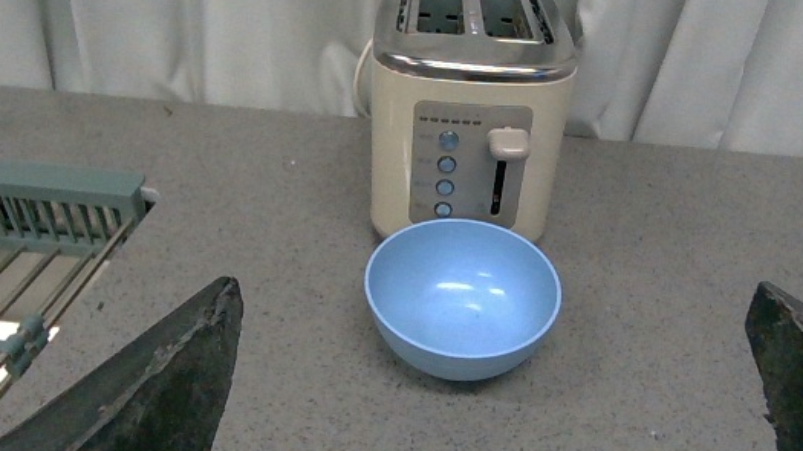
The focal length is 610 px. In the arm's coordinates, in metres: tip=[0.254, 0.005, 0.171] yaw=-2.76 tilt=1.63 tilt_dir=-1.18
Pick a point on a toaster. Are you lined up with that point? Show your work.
Toaster: at (474, 104)
Going straight down, the gripper lands: below the image
Gap right in the image ≈ 0.021 m
Gap up in the image ≈ 0.323 m
Image right, in the arm's axes = (cos(yaw), sin(yaw)) = (cos(-2.76), sin(-2.76)) = (-0.928, -0.372)
Image up, in the arm's axes = (-sin(yaw), cos(yaw)) = (0.372, -0.928)
Move = gap right × image right + gap up × image up = 0.021 × (-0.928, -0.372) + 0.323 × (0.372, -0.928) = (0.101, -0.308) m
Target = tip + move = (0.254, 0.005) + (0.101, -0.308) = (0.355, -0.303) m
Distance to move = √(0.101² + (-0.308)²) = 0.324 m
Lined up (within 0.02 m)? 0.324 ≥ 0.02, so no
